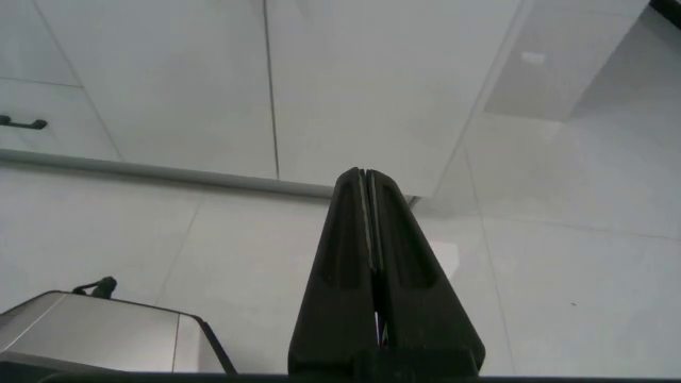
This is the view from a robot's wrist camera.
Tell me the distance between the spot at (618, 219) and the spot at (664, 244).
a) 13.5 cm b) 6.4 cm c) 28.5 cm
a
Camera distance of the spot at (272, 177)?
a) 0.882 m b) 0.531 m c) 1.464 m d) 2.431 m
a
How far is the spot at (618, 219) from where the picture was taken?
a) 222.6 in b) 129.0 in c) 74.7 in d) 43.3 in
d
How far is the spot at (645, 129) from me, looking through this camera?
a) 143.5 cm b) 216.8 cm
a
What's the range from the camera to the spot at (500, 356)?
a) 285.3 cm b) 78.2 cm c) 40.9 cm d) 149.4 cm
b
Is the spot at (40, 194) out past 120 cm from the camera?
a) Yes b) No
b
